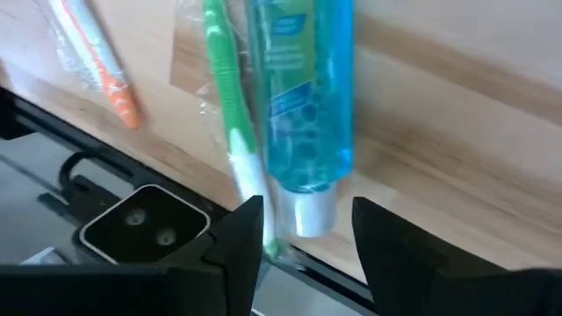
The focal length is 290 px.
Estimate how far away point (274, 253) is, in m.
0.142
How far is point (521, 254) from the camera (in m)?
0.101
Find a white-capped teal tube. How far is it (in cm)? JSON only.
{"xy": [301, 29], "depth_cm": 7.9}
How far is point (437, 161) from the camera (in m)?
0.098
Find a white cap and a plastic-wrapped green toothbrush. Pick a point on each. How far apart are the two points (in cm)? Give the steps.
White cap: pixel (309, 209), depth ≈ 10.4 cm
Plastic-wrapped green toothbrush: pixel (221, 51), depth ≈ 10.8 cm
Offset across the image ≈ 6.8 cm
Depth offset = 10.8 − 10.4 = 0.4 cm
Straight-line distance = √(offset across the image² + depth offset²) = √(6.8² + 0.4²) = 6.8 cm
